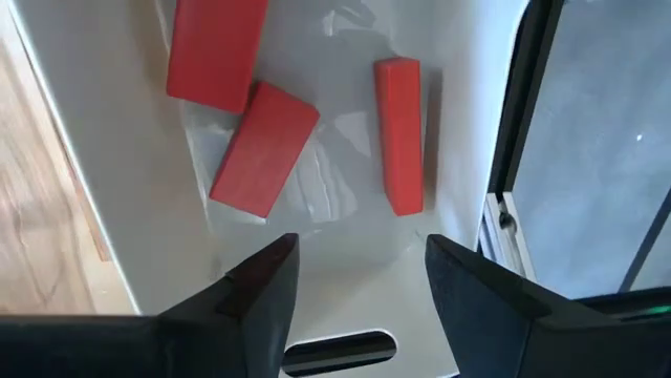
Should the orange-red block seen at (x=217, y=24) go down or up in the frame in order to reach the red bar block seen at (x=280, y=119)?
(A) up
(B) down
(B) down
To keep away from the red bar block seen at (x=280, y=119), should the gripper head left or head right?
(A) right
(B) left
(A) right
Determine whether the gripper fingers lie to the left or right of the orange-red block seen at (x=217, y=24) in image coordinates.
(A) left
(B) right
(B) right
